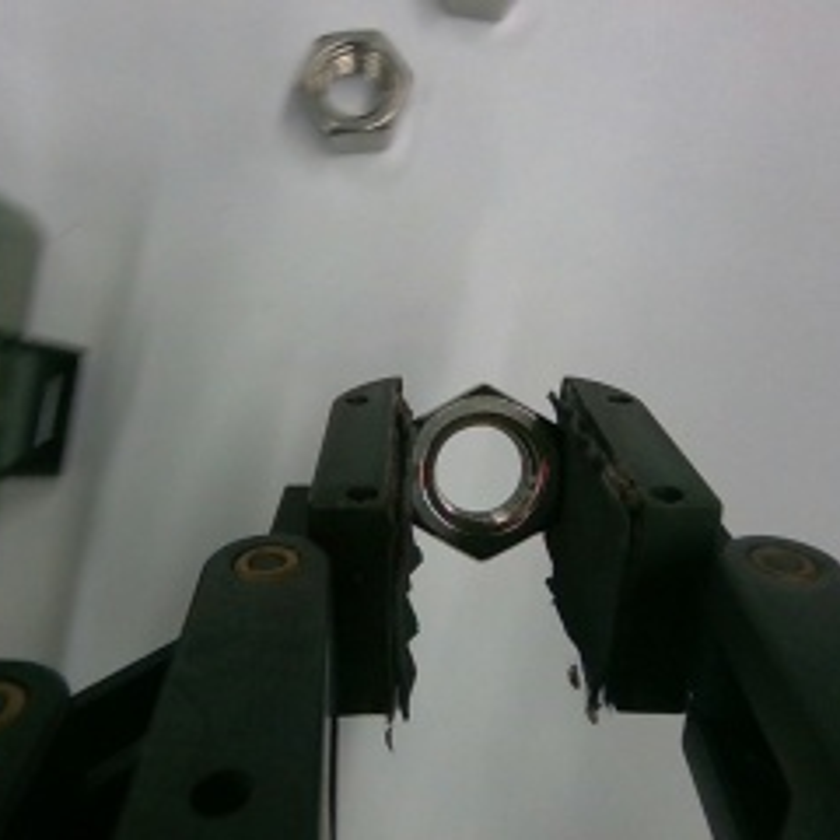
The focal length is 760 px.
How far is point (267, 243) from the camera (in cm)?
16.0
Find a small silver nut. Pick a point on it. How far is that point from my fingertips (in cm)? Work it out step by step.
Where the fingertips would meet: at (478, 464), depth ≈ 11.2 cm
Small silver nut: at (351, 54), depth ≈ 15.8 cm
Ahead = object depth − fingertip depth = 15.8 − 11.2 = 4.6 cm
Right of the fingertips ≈ -2.2 cm
Down from the fingertips ≈ -8.3 cm
Total distance = √(ahead² + right² + down²) = √(4.6² + (-2.2)² + (-8.3)²) = 9.7 cm
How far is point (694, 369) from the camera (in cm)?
16.6
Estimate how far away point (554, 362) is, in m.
0.164
